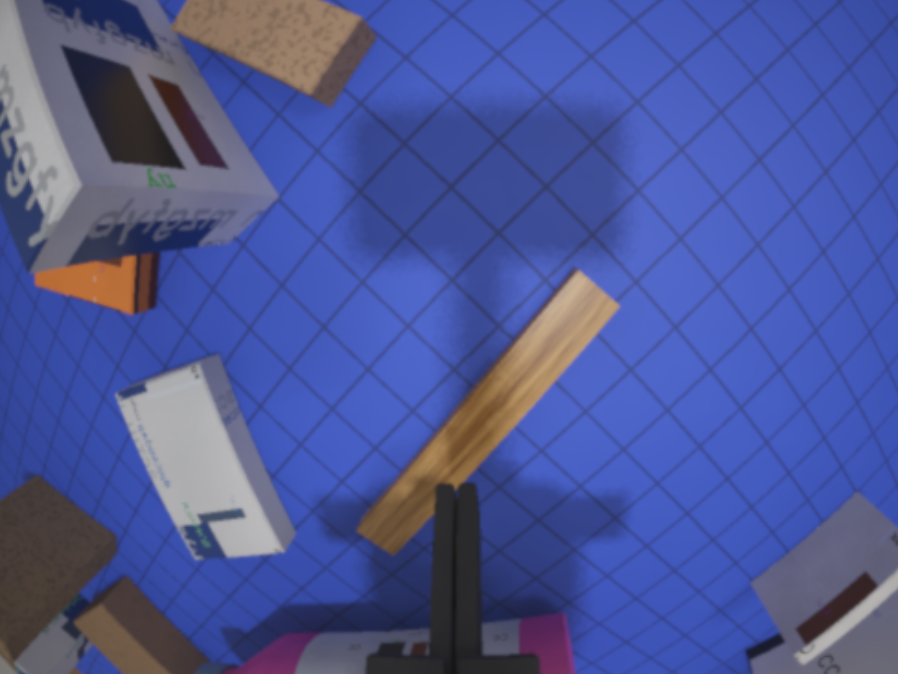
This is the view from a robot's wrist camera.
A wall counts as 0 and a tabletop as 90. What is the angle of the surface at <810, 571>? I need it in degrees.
0°
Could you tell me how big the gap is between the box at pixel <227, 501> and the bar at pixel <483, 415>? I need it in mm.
28mm
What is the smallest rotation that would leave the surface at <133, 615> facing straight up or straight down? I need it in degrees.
90°
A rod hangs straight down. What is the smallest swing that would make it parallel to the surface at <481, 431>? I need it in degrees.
90°
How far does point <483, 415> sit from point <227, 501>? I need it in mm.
93mm
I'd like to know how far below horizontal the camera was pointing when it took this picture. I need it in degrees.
76°
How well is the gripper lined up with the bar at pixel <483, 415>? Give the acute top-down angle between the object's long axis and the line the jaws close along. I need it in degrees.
49°
